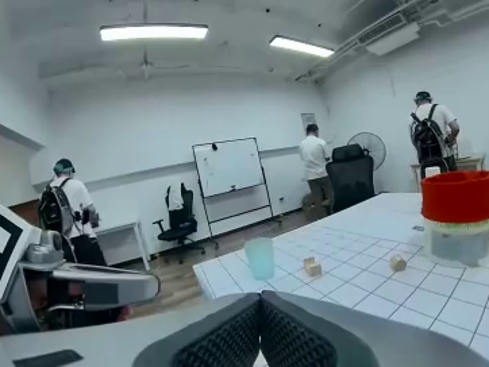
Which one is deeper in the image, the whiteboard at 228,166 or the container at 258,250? The whiteboard is deeper.
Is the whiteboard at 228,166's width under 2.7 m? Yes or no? yes
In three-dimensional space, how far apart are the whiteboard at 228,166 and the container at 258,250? Just about 314.9 cm.
